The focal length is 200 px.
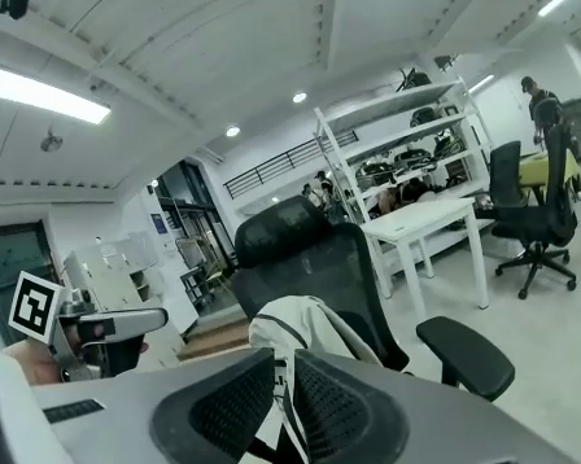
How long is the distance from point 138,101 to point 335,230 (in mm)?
2438

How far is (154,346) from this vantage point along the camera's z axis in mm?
1939

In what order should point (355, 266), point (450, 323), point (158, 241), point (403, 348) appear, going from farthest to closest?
point (158, 241), point (403, 348), point (355, 266), point (450, 323)

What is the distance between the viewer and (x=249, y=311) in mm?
681

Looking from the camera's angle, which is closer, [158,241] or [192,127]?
[192,127]

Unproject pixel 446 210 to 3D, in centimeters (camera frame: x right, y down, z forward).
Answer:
(92.6, -14.7, 100.2)

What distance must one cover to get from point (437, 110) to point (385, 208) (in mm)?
1518

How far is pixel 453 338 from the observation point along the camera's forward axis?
0.285 metres

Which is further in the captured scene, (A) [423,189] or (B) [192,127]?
(A) [423,189]

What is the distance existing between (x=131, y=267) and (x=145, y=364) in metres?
1.293

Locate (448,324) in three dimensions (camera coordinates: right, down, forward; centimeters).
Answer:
(34.5, 19.1, 33.2)

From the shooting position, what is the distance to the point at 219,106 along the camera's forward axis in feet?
8.058

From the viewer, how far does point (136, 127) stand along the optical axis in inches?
75.72

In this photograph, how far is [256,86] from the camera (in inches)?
93.66

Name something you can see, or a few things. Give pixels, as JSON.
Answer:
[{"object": "bag", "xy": [302, 316]}]

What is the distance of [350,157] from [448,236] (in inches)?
58.47

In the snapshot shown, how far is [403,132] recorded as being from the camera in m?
1.840

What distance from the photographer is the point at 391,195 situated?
3019mm
